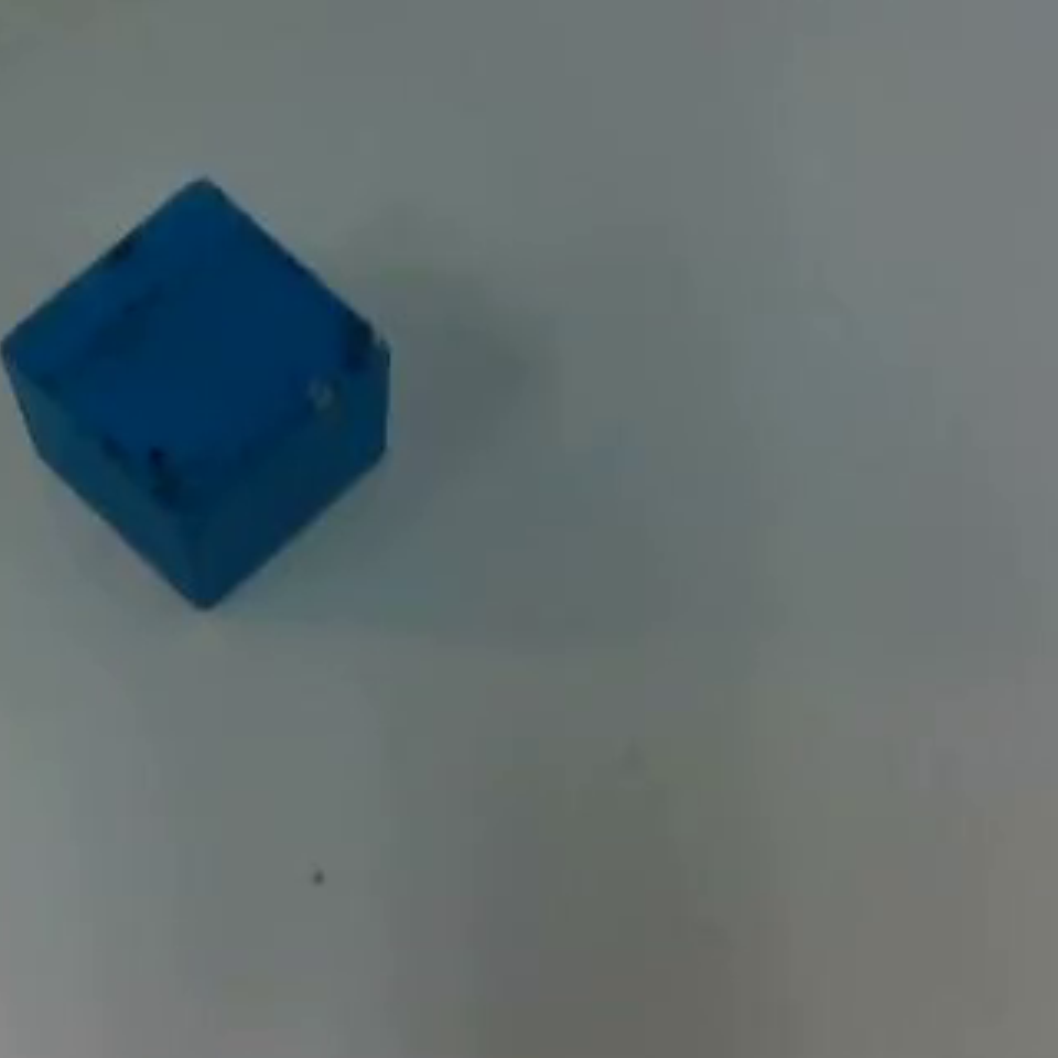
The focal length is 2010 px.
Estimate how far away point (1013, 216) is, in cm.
41.2
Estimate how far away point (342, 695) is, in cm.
38.2
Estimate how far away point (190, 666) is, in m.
0.39
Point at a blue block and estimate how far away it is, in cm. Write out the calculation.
Location: (200, 385)
Opposite edges: (86, 271), (322, 507)
Span in pixels = sqrt((322 - 86)^2 + (507 - 271)^2) = 334 px
True span ≈ 6.3 cm
Distance = focal length * true span / span in pixels = 2010 * 6.3 / 334 = 37.9 cm
